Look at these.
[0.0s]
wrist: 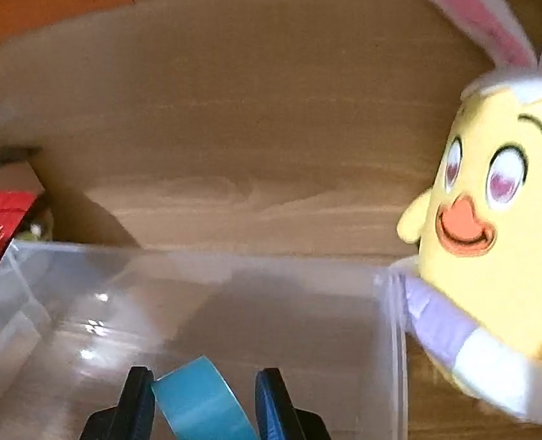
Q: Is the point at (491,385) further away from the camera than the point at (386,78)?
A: no
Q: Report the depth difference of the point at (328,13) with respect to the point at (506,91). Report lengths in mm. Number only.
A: 69
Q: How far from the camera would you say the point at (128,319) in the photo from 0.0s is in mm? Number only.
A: 245
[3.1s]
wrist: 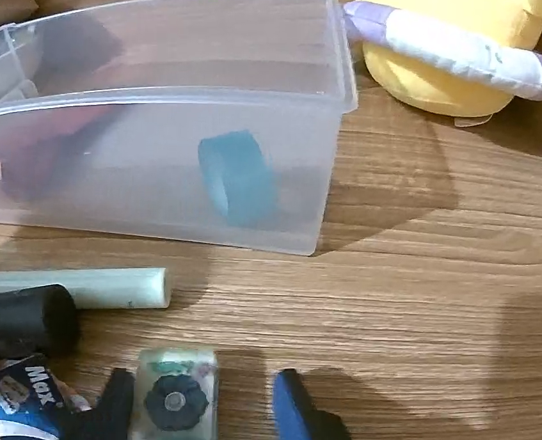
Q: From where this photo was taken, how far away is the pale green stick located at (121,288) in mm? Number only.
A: 138
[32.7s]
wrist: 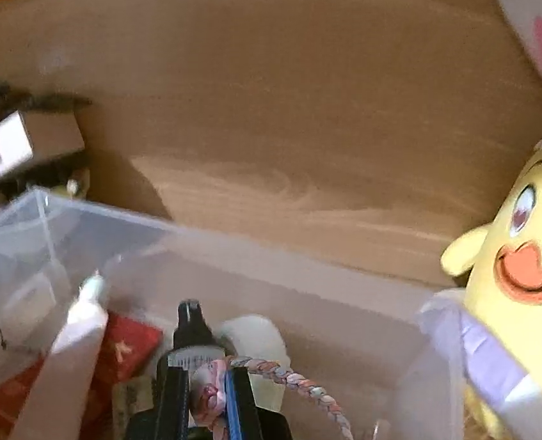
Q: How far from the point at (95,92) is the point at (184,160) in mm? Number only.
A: 91
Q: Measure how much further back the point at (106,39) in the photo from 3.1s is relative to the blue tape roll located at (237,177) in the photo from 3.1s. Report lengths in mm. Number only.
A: 114
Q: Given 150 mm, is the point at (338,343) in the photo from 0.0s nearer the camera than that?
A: no
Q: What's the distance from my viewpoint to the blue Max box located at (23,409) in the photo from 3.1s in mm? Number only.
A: 95
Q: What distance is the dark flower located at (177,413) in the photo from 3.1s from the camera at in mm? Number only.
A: 105
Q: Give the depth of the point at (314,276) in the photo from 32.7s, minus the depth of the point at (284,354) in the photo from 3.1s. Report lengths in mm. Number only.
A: 62
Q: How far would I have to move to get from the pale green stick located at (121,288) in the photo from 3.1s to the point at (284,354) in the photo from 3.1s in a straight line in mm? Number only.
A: 65
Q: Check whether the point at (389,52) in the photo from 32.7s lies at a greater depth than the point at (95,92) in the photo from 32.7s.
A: no
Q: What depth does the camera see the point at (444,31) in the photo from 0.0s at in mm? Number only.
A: 225
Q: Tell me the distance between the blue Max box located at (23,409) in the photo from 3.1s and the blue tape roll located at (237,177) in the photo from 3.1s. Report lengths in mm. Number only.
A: 107
